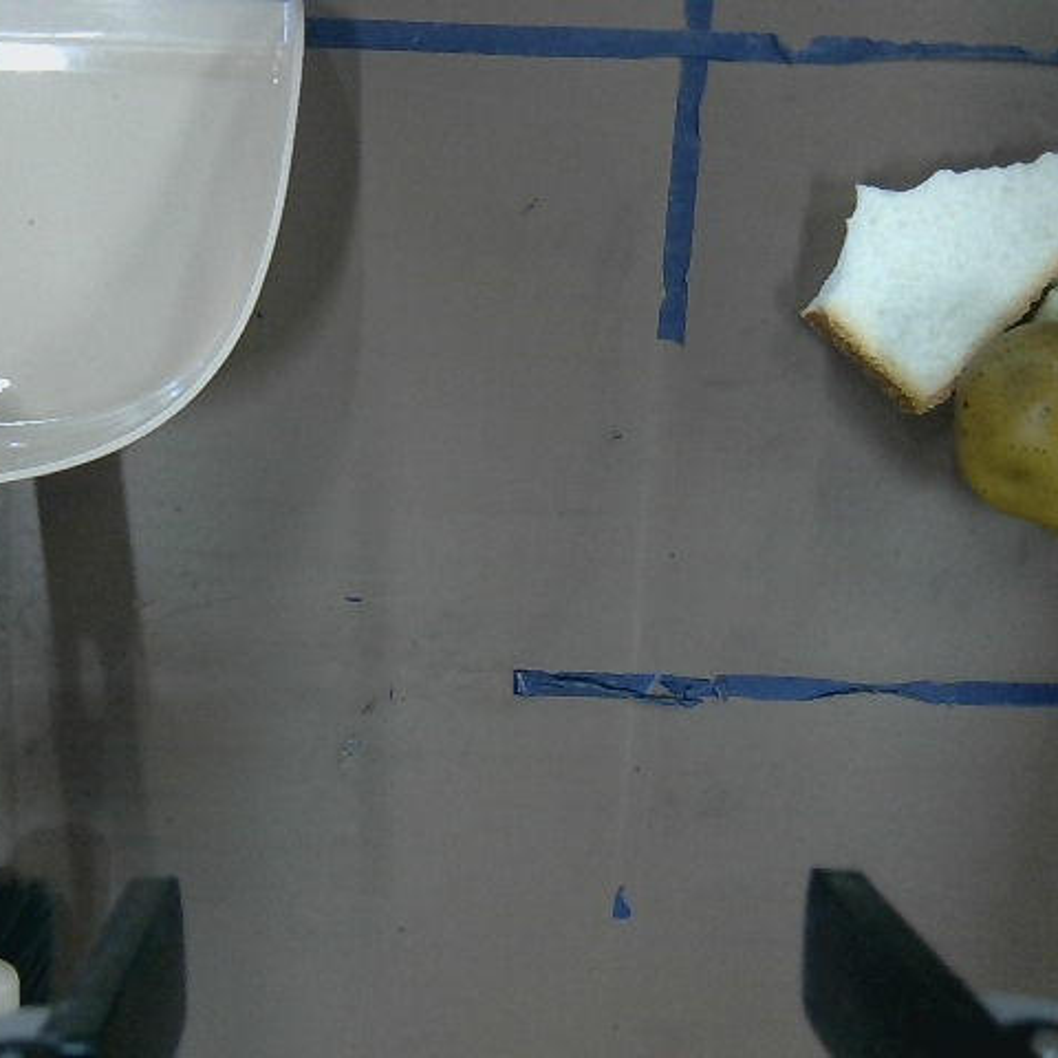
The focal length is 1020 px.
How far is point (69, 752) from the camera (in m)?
0.41
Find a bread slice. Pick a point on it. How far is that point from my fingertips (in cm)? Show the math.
Where the fingertips would meet: at (488, 905), depth ≈ 16.0 cm
Bread slice: at (948, 258), depth ≈ 36.5 cm
Ahead = object depth − fingertip depth = 36.5 − 16.0 = 20.5 cm
Right of the fingertips ≈ 17.9 cm
Down from the fingertips ≈ -15.5 cm
Straight-line distance = √(ahead² + right² + down²) = √(20.5² + 17.9² + (-15.5)²) = 31.3 cm
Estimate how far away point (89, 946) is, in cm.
42.5
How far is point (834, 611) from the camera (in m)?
0.40
